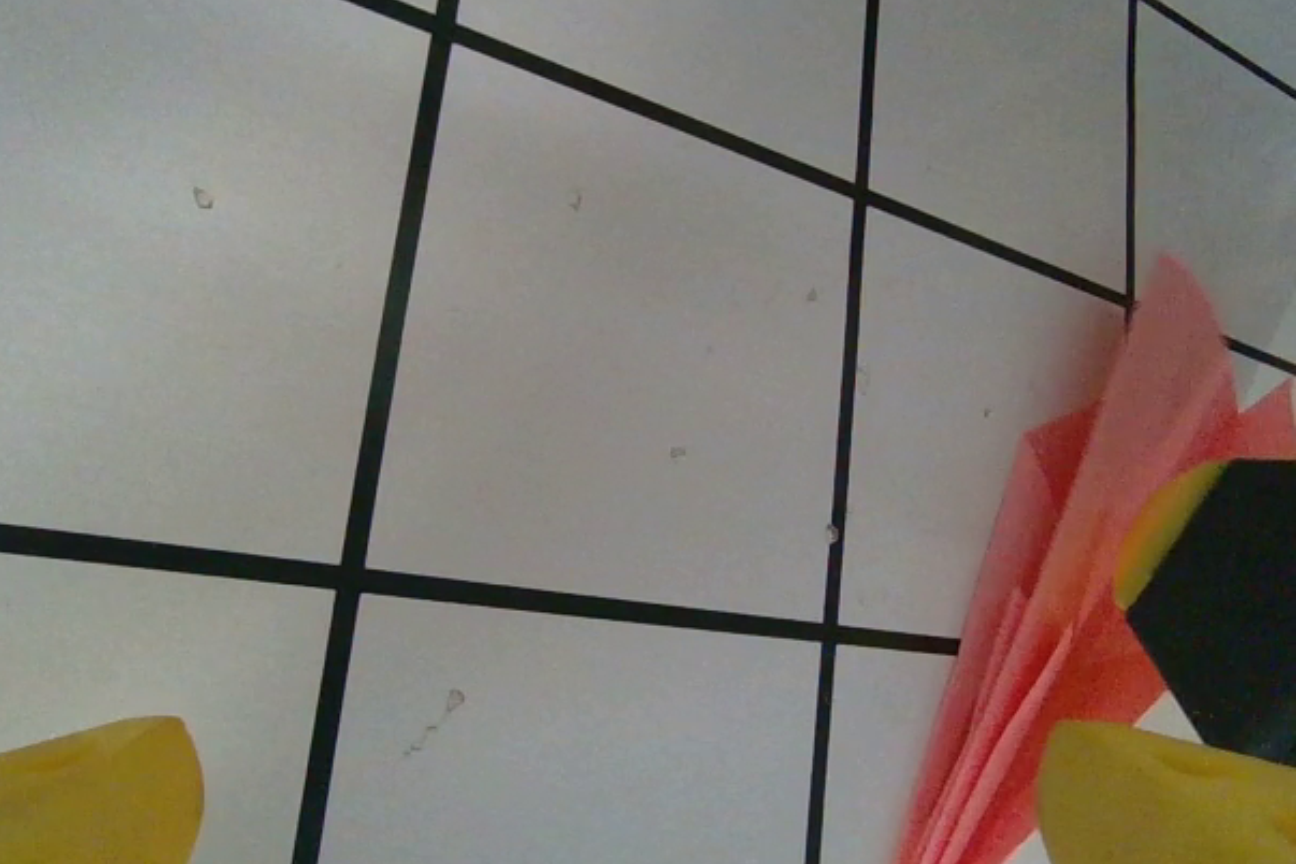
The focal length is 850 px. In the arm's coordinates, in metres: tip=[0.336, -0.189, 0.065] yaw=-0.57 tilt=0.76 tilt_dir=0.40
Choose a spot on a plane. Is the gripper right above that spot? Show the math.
Plane: pixel (1082, 620)
Where the gripper would land: (456, 696)
Error right in the image: about 0.158 m
Error up in the image: about 0.009 m
Image right, in the arm's axes = (cos(yaw), sin(yaw)) = (cos(-0.57), sin(-0.57)) = (0.842, -0.540)
Image up, in the arm's axes = (-sin(yaw), cos(yaw)) = (0.540, 0.842)
Move = error right * image right + error up * image up = 0.158 * (0.842, -0.540) + 0.009 * (0.540, 0.842) = (0.138, -0.078) m
New position = tip + move = (0.336, -0.189) + (0.138, -0.078) = (0.474, -0.267) m
Distance to move = sqrt(0.138^2 + (-0.078)^2) = 0.159 m
Lined up (within 0.02 m)? 0.159 >= 0.02, so no
